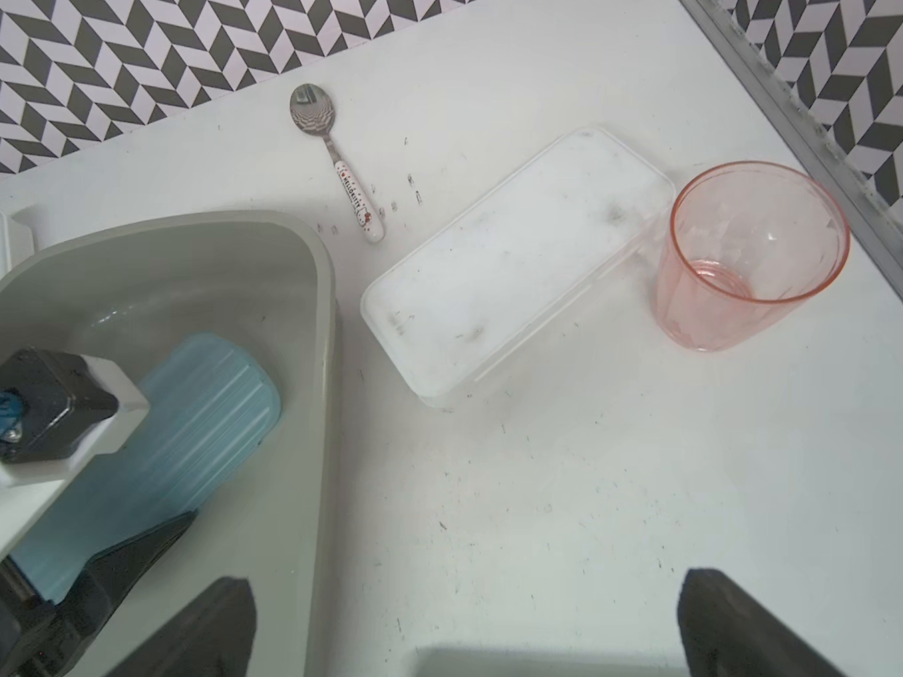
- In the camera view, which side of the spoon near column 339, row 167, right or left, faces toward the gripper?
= right
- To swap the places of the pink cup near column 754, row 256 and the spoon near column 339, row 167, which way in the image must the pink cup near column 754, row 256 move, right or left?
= left
